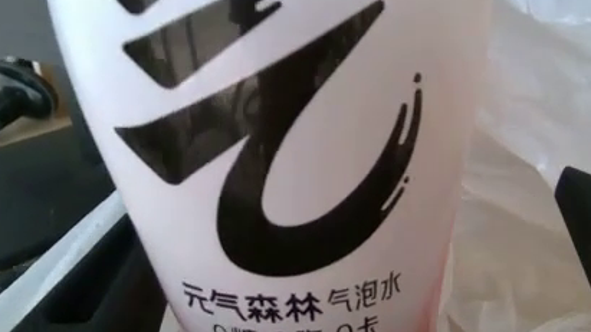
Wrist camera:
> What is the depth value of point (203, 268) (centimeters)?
6.8 cm
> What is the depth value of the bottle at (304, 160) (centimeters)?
5.8 cm
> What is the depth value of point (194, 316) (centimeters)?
7.6 cm
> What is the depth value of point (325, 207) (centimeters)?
6.1 cm
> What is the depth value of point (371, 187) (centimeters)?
6.1 cm
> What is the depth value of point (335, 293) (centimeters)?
6.7 cm
